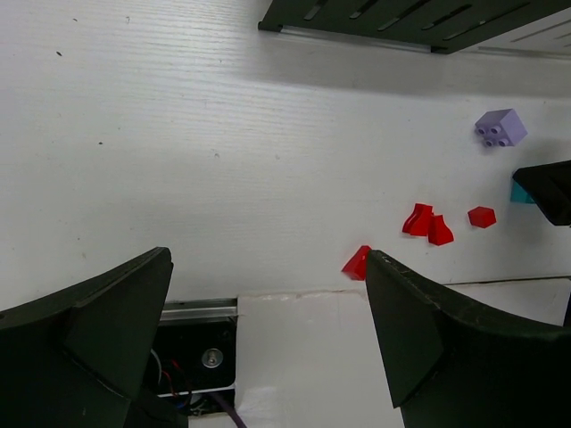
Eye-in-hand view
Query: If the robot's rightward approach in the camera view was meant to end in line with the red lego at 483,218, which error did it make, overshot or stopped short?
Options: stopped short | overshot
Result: stopped short
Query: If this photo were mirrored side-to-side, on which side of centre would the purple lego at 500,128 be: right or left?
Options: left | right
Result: left
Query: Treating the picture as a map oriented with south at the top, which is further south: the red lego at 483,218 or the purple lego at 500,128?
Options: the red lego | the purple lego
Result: the purple lego
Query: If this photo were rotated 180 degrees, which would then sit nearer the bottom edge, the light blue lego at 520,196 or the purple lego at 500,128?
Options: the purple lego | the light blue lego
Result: the purple lego
